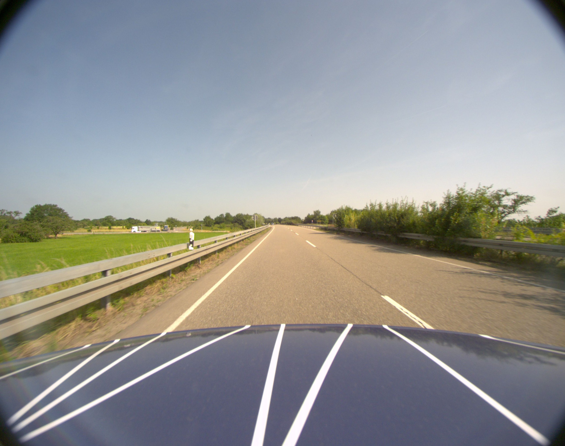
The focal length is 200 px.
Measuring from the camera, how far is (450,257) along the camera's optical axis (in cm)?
851

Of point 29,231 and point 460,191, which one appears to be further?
point 29,231

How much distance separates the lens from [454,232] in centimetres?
829

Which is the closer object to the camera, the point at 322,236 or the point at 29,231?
the point at 322,236

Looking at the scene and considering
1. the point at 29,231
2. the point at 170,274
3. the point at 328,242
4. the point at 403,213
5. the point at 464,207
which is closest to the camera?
the point at 170,274

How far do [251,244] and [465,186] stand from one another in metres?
12.6

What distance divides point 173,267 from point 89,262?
36.0 m

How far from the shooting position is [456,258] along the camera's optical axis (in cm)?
829

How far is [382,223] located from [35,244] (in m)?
88.7

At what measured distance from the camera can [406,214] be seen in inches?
465

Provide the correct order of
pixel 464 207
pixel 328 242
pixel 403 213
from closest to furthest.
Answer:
1. pixel 464 207
2. pixel 403 213
3. pixel 328 242

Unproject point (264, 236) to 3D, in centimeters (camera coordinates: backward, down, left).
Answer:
(-2251, 133, 214)

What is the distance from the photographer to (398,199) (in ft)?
44.4

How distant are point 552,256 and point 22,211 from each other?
434 feet

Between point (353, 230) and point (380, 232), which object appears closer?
point (380, 232)

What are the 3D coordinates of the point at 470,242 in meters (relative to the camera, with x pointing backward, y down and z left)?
(-7.63, 0.68, -7.20)

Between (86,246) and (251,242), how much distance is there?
58.7 meters

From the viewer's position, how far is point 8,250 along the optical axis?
138 ft

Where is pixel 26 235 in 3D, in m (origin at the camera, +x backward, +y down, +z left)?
(-65.49, 3.35, 85.04)

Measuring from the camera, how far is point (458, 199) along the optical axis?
27.8 ft

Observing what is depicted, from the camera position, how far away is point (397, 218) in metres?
12.2

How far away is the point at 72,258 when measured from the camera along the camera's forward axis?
33024 mm

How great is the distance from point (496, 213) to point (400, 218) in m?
4.52
